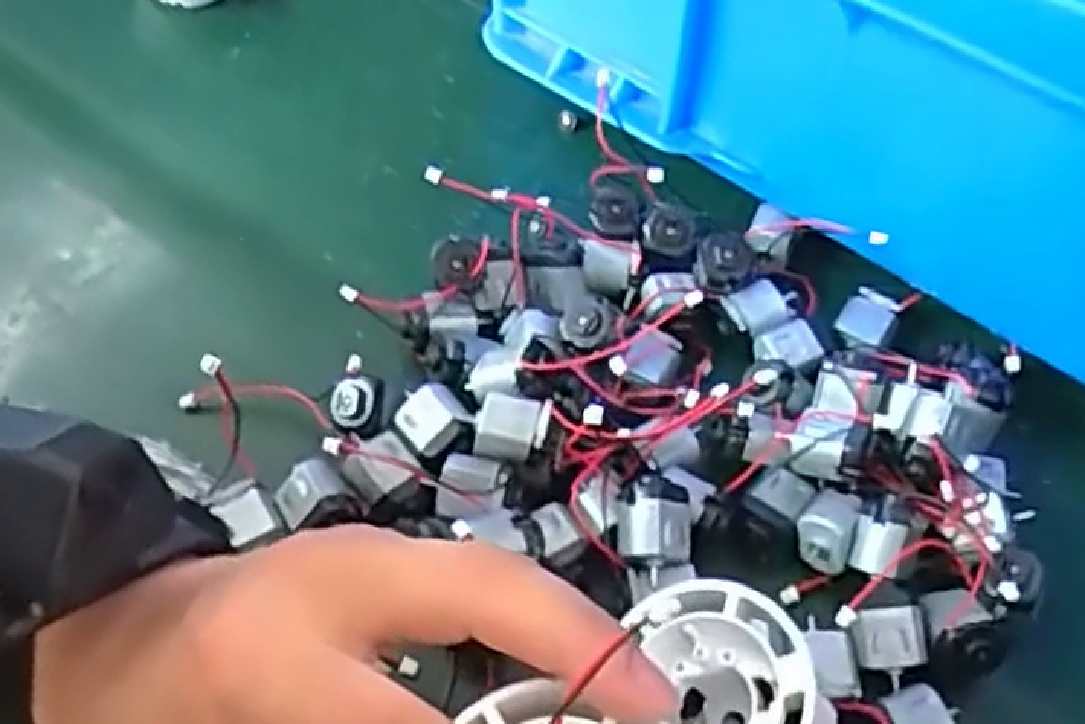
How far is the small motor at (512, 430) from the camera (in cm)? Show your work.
Edge pixels: (473, 424), (548, 424)
Physical span ≈ 2.2 cm
Apparent span = 548 − 473 = 75 px
Focal length ≈ 1120 px
Depth = focal length × physical span ÷ apparent span = 1120 × 2.2 ÷ 75 = 32.9 cm
